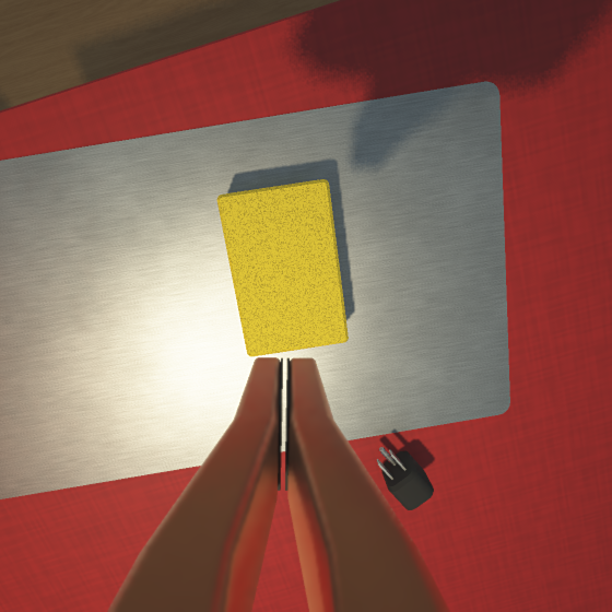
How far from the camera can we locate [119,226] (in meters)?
0.278

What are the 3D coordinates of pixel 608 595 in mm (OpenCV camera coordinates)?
(297, 285, 383)

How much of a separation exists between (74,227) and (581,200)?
1.215ft

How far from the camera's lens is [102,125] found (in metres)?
0.262

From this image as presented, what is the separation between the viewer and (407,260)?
0.962 feet

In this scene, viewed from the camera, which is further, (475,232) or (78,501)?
(78,501)

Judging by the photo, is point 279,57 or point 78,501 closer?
point 279,57

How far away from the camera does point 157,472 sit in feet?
1.070

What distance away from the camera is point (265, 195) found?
0.804ft

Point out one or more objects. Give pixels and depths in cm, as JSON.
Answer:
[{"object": "sponge", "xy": [284, 267], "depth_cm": 25.7}, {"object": "plug", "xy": [405, 479], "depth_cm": 30.2}]

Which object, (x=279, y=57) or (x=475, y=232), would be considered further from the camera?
(x=475, y=232)

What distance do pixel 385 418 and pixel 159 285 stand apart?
209mm

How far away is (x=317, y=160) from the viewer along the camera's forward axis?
27.3 cm

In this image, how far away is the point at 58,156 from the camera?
0.869 feet

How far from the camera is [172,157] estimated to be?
0.881ft

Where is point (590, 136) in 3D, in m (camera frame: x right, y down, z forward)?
(0.204, -0.122, 0.279)

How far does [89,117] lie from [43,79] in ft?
3.594

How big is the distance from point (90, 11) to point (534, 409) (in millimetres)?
1347
